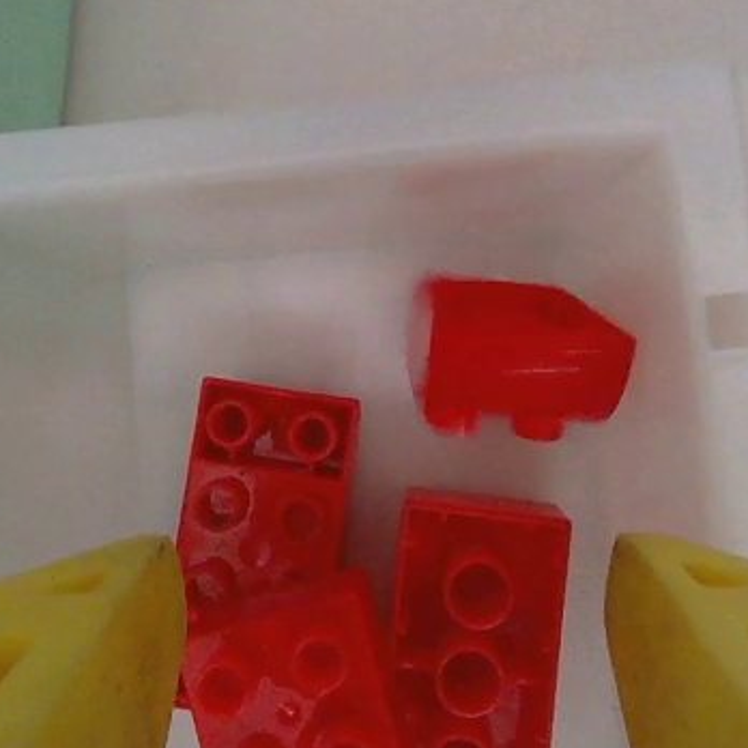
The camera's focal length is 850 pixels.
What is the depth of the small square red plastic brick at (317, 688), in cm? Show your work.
True size ≈ 3.3 cm
Edges: (193, 719), (390, 671)
Size in the image = √((390 - 193)² + (719 - 671)²) = 203 px
Distance = focal length · true size / size in the image = 850 · 3.3 / 203 = 13.8 cm
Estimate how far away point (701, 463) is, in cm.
10.8
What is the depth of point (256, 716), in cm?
13.7
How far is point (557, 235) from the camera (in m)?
0.176
